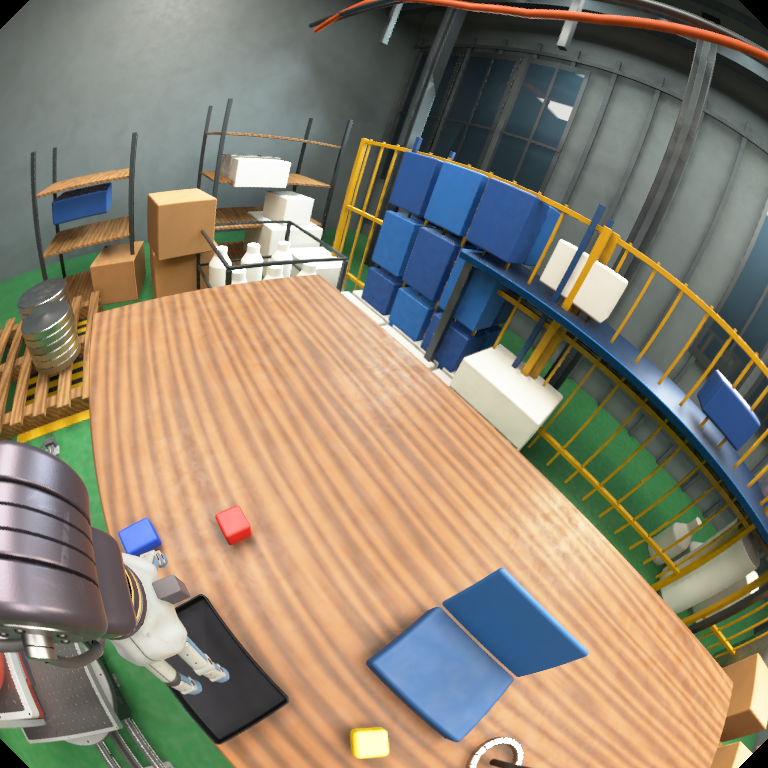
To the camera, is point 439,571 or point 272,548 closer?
point 272,548

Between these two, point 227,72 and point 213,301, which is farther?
point 227,72

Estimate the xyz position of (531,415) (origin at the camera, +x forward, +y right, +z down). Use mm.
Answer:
(1593, 808, 173)

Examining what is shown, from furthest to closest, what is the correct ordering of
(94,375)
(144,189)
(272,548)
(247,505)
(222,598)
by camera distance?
1. (144,189)
2. (94,375)
3. (247,505)
4. (272,548)
5. (222,598)

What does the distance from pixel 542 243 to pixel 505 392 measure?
1119 mm

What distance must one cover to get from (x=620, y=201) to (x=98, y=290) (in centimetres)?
517.5

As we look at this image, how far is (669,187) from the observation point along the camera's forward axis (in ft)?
4.36

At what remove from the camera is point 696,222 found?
1.72 m

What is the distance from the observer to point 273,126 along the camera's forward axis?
3142 millimetres

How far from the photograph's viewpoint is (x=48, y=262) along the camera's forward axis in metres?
2.14

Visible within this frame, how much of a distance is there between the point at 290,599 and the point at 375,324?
94.8 centimetres

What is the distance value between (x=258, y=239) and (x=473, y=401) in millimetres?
2735

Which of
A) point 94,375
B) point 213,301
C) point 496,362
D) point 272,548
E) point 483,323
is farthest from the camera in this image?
point 483,323

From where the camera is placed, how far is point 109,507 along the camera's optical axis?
410 millimetres

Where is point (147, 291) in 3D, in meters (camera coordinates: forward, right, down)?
(2.319, -2.251, -0.880)

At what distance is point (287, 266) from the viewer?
2.37m

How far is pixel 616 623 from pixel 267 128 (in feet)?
17.58

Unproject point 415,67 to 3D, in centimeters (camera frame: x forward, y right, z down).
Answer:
(325.0, 51.2, -514.5)

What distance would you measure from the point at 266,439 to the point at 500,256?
1681 mm

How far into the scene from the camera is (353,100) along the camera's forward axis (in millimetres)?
3458

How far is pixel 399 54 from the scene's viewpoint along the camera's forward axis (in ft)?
10.16

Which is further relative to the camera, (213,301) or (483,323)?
(483,323)

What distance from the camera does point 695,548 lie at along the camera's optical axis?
1308 millimetres
